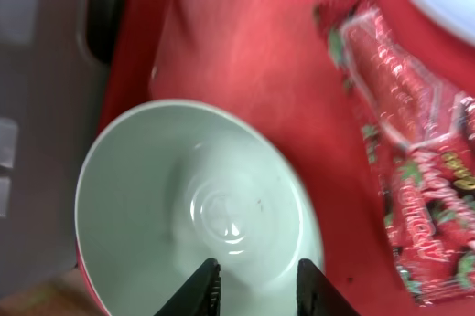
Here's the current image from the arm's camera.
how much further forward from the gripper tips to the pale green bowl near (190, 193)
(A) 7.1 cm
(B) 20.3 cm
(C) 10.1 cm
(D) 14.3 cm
(A) 7.1 cm
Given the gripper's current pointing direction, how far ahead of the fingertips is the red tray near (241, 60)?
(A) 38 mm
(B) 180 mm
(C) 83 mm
(C) 83 mm
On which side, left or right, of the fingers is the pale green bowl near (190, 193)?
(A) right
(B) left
(B) left
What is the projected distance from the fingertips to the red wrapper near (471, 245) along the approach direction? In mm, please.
23 mm
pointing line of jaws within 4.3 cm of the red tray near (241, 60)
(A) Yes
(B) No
(B) No
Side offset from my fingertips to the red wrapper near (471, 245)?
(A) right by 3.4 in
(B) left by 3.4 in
(A) right by 3.4 in
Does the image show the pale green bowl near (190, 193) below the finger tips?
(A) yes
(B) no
(B) no
